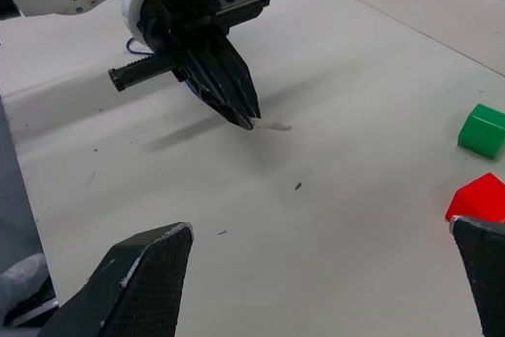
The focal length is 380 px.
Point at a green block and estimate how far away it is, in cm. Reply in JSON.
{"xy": [487, 128], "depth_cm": 26.4}
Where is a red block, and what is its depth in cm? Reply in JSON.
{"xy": [486, 199], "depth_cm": 22.2}
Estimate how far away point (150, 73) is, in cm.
25.8
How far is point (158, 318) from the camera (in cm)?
7.7
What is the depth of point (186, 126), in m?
0.316
